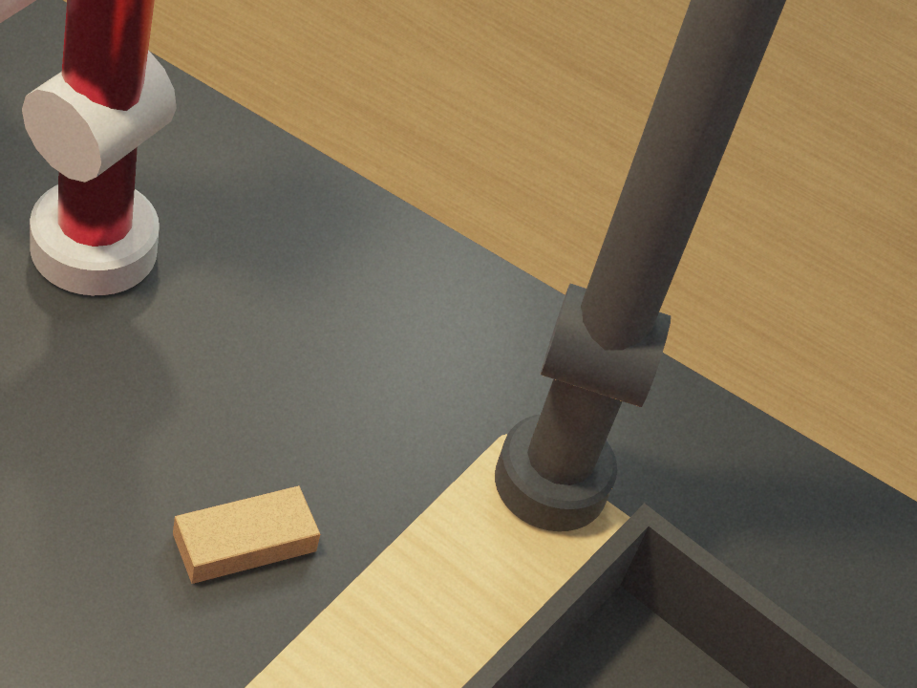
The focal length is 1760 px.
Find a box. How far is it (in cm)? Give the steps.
Pixel: (245, 534)
Edges: (179, 551), (311, 516)
Size in pixels = sqrt((311 - 179)^2 + (551 - 516)^2) = 137 px
Physical size ≈ 8.8 cm
Depth = focal length * physical size / size in pixels = 1760 * 8.8 / 137 = 113.1 cm
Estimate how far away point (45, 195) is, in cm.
126.5
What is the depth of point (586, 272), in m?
2.611
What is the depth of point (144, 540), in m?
1.139
